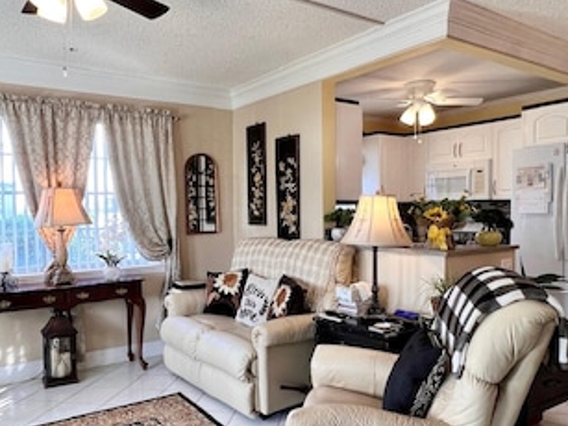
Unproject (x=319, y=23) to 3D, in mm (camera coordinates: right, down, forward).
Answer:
(207, -1184, 3235)

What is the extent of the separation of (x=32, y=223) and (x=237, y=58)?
6.97 ft

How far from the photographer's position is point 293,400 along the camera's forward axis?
10.2 feet

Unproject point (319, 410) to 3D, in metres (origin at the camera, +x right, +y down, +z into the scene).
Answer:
(0.12, 0.71, 1.77)

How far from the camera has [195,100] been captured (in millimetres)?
4714

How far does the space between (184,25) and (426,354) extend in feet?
8.06

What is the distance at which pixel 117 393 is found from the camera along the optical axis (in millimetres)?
3513

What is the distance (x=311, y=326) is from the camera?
3138 mm

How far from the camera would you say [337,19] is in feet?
10.4

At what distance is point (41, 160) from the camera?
12.9ft

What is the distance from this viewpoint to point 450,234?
10.2 feet

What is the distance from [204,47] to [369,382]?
2.57 m

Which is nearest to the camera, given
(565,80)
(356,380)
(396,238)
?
(356,380)

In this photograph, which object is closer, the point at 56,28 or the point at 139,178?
the point at 56,28

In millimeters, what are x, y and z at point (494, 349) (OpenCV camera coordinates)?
(670, 441, 1621)

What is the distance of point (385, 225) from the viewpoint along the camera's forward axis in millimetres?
2947

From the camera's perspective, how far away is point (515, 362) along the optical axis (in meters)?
1.63

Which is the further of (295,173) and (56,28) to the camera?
(295,173)

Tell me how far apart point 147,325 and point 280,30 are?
2.76 meters

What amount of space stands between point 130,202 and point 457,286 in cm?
306

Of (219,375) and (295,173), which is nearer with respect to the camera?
(219,375)

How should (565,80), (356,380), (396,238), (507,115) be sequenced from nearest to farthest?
1. (356,380)
2. (396,238)
3. (565,80)
4. (507,115)

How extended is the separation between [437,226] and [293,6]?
1.56m
